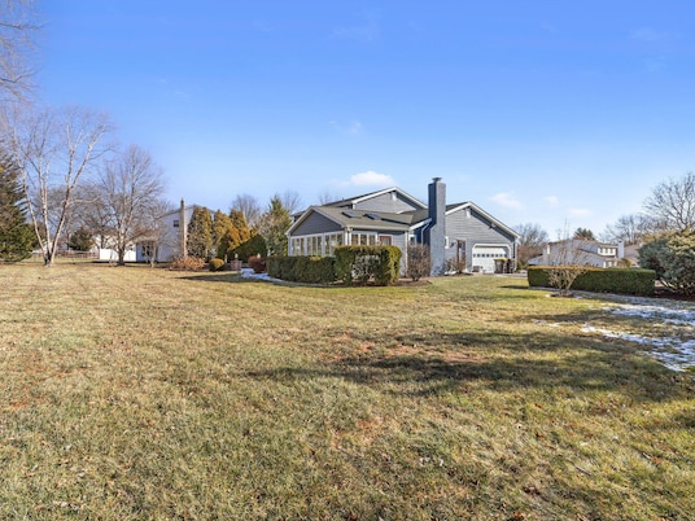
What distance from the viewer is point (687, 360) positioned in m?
5.62

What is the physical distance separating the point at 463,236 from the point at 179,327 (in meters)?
22.0

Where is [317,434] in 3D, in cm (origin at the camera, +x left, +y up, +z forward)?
(26, -145, 304)

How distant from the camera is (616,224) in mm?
57614

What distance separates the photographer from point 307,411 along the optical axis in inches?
136

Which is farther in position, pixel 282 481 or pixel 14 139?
pixel 14 139

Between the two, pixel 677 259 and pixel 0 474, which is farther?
pixel 677 259

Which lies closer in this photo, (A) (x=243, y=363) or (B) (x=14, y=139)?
(A) (x=243, y=363)

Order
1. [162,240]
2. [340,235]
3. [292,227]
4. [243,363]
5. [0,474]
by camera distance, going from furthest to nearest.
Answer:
[162,240] → [292,227] → [340,235] → [243,363] → [0,474]

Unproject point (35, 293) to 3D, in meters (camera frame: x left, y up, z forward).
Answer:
(9.56, -1.01, 10.58)

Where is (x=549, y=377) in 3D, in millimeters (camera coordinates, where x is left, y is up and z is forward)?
(-2420, -1424, 4639)

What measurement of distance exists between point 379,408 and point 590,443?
1729 millimetres

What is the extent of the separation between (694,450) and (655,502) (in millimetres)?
1075

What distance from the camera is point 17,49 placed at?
775 centimetres

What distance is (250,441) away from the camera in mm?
2876

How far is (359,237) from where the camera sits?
20461mm

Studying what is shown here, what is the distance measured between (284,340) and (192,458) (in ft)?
11.4

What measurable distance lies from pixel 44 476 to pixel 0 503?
0.91 feet

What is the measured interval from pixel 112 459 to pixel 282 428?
128 centimetres

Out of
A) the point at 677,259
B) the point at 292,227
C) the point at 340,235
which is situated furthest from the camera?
the point at 292,227

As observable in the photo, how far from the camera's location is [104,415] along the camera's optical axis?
3214mm

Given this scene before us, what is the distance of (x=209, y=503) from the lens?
2154mm

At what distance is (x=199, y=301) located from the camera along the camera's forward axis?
1034cm
